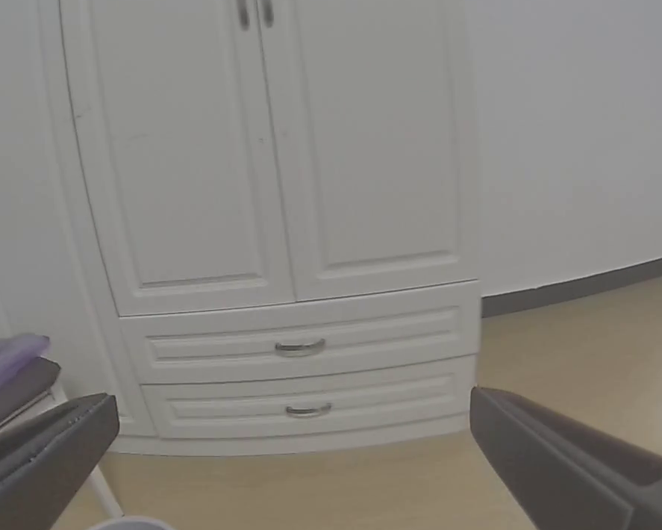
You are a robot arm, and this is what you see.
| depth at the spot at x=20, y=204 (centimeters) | 67.7 |
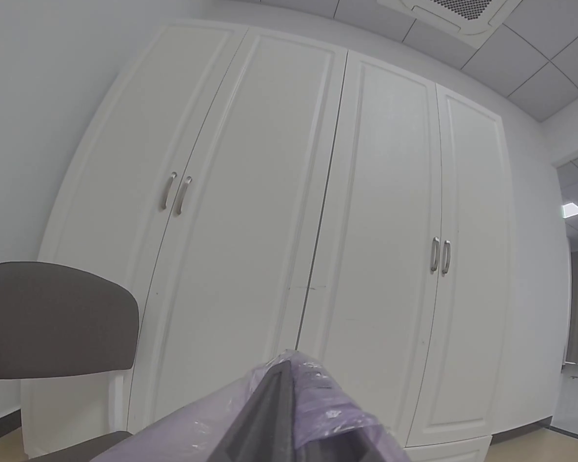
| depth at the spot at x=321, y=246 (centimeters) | 66.9 |
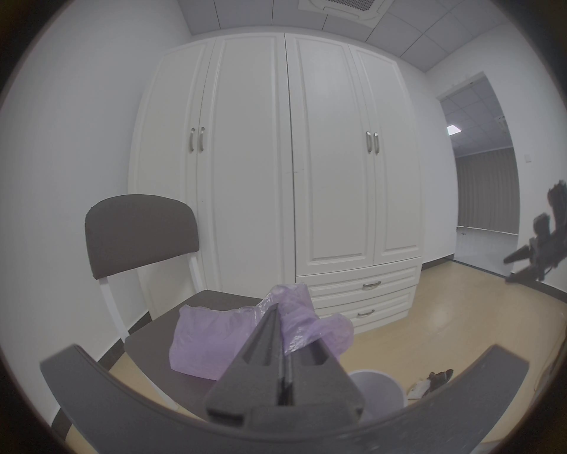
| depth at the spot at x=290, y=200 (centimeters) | 61.0 |
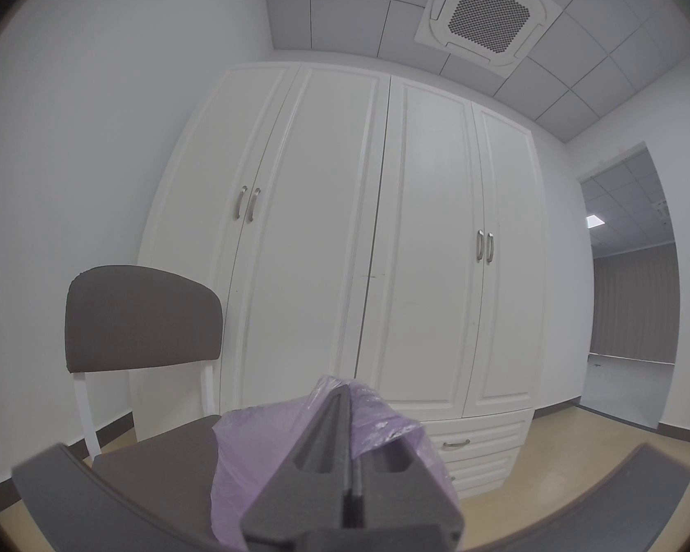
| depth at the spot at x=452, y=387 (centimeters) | 59.8 |
